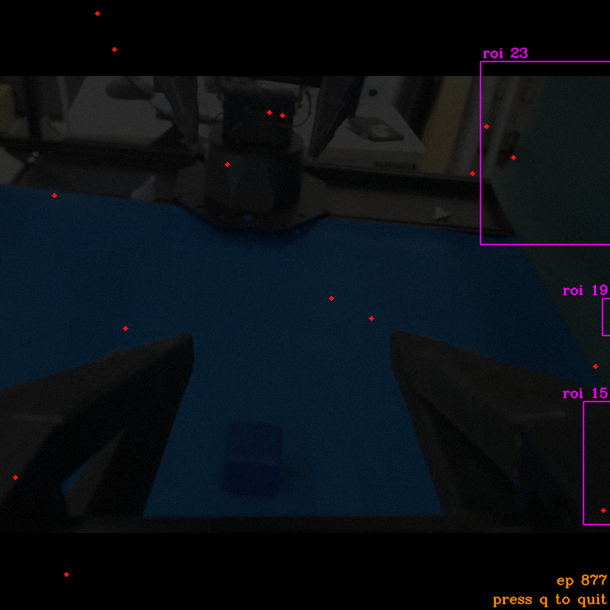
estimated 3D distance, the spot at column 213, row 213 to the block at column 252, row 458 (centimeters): 39.2
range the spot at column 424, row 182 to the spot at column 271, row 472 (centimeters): 60.2
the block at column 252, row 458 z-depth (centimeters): 43.0
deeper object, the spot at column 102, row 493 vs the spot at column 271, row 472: spot at column 271, row 472
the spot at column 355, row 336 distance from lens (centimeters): 62.0
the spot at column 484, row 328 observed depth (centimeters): 65.2
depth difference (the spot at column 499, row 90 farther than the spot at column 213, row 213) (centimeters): 157.8
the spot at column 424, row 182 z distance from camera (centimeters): 91.2
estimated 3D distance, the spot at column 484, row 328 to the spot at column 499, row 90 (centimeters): 195.6
